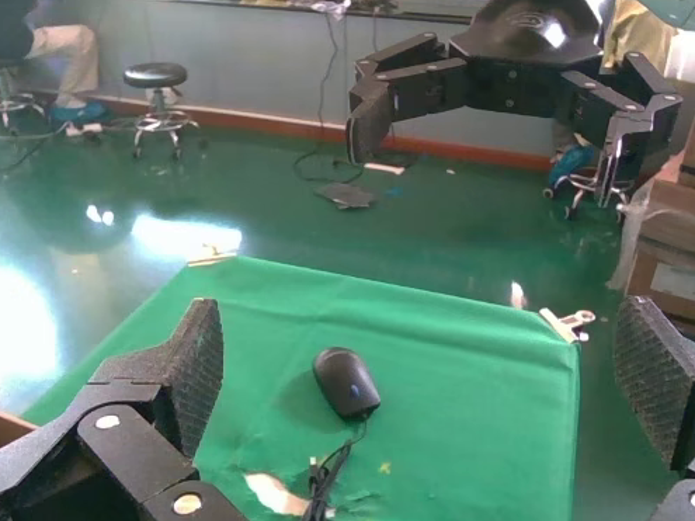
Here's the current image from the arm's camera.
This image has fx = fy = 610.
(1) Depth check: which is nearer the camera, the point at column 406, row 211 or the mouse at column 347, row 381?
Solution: Closer: the mouse at column 347, row 381
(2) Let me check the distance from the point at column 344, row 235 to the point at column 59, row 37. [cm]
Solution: Roughly 230.7 centimeters.
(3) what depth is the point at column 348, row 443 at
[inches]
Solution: I'd estimate 25.5 inches.
